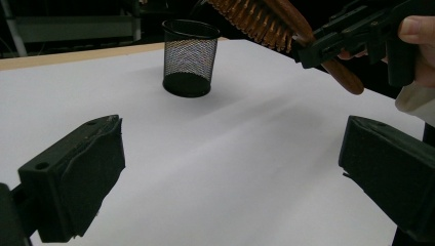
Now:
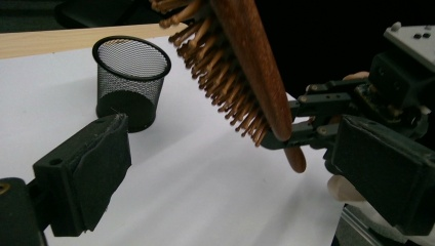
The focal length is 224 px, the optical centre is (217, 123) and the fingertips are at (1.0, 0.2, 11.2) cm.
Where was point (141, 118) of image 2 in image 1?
[199, 87]
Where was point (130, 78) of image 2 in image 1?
[192, 36]
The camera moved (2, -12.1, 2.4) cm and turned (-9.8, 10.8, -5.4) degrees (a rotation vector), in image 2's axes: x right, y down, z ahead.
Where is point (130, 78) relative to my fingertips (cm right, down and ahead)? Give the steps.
Match in image 1: (192, 36)
Lens distortion: small
Without the rotation = (192, 36) rotated by (9.8, -10.8, 5.4) degrees = (155, -21)
Parallax in y = -21 - 78 = -99 px
Pixels from centre = -21 - 123 = -144 px
Depth = (focal length · move down - pixels from centre · move ahead) / parallax = (224 · (-12.1) - (-144) · 2.4) / (-99) = (-2710.4 - (-345.6)) / (-99) = -2364.8 / (-99) = 23.9 cm
Right of the camera = (x - centre x) · depth / focal length = (130 - 217) · 23.9 / 224 = -9.3 cm
Down from the camera = (y - centre y) · depth / focal length = (78 - 123) · 23.9 / 224 = -4.8 cm
From the fingertips = (right, down, depth) - fingertips = (-9.3, -4.8, 23.9) - (1.0, 0.2, 11.2) = (-10.3, -5.0, 12.7) cm
Would closing now pinch that exact spot? no
